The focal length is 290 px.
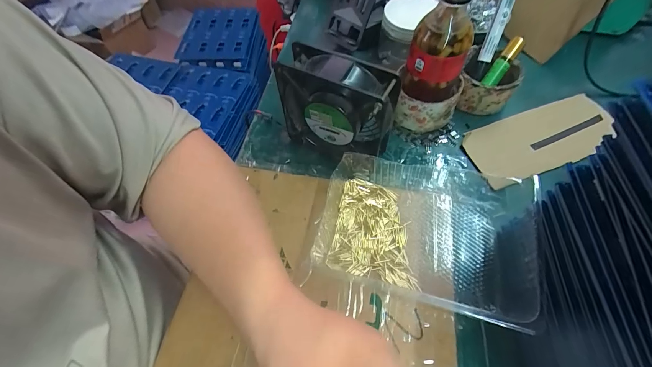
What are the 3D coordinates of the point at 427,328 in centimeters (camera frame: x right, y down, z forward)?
(9.2, 13.0, 26.3)

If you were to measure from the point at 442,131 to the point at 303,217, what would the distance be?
21.0cm

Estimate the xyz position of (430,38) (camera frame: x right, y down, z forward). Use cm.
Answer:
(10.5, -14.6, 29.5)

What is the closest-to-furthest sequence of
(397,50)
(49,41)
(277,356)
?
1. (277,356)
2. (49,41)
3. (397,50)

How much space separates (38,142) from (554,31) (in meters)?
0.57

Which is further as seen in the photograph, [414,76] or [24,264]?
[414,76]

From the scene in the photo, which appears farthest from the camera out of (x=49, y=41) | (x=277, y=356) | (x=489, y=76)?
(x=489, y=76)

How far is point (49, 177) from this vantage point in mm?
205

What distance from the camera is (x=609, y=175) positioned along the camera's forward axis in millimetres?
181

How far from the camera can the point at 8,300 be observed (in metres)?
0.17

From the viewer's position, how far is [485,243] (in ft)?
0.96

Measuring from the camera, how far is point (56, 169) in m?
0.21

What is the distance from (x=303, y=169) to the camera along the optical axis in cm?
36.0

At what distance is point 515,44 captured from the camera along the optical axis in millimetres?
360

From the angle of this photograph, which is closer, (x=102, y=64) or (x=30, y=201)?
(x=30, y=201)

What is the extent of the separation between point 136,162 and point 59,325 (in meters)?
0.13

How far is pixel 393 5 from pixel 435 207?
0.29 meters

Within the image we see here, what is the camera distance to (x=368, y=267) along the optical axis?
11.40 inches

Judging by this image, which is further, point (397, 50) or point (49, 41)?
point (397, 50)

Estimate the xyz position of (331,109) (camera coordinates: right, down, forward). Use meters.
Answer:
(0.005, -0.074, 0.292)

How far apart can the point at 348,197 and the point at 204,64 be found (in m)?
0.53

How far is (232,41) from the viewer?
0.69 meters

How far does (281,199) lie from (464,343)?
0.756 feet
